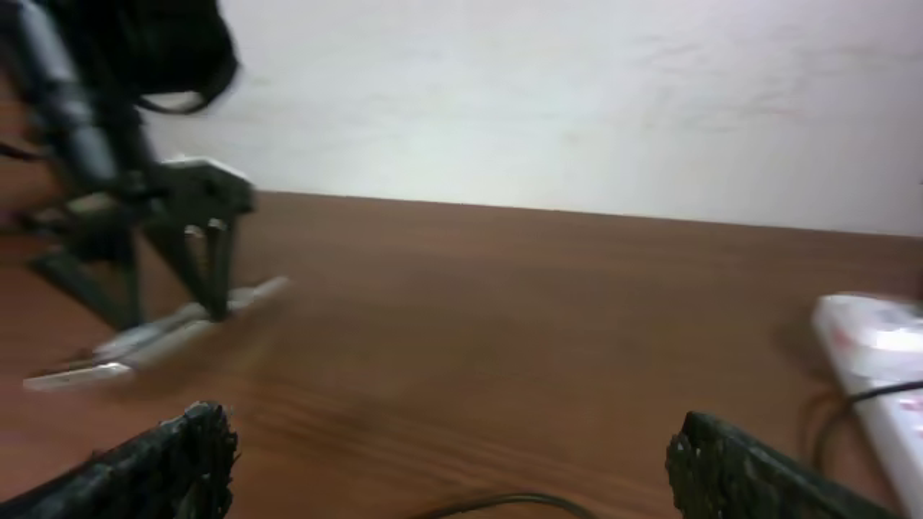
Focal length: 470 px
| remaining fingertip advance to the socket at (873, 346) | 0.169 m |
| approach-axis distance from the fingertips to the phone at (159, 335) | 0.162 m |
